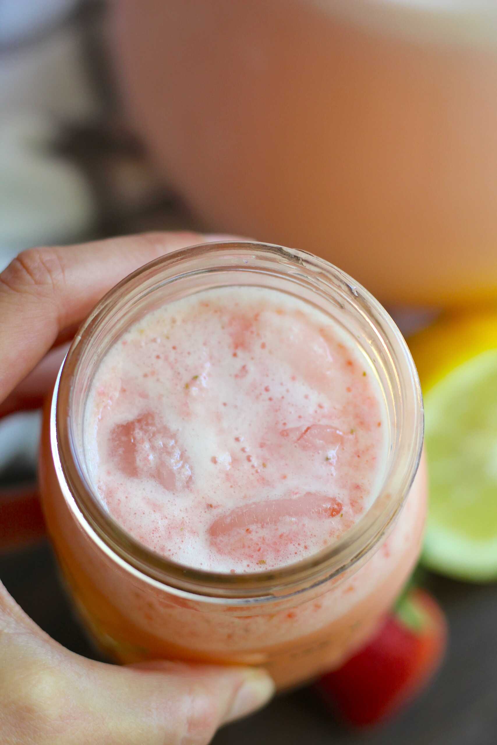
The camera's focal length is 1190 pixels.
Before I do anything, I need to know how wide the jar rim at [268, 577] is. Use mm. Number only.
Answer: 67
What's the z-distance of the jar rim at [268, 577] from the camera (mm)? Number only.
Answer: 202
